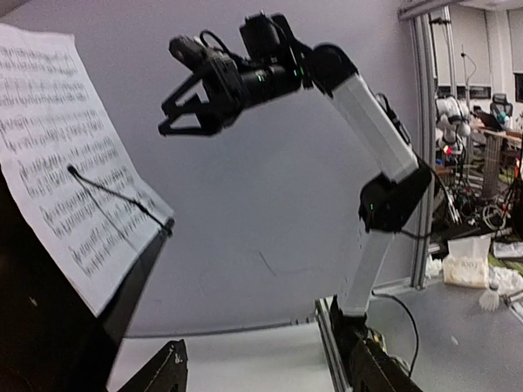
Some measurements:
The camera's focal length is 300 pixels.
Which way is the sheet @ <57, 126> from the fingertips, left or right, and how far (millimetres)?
left: 217 millimetres

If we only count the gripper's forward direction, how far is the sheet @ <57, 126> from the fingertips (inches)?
about 7.4 inches

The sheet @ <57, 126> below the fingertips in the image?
no

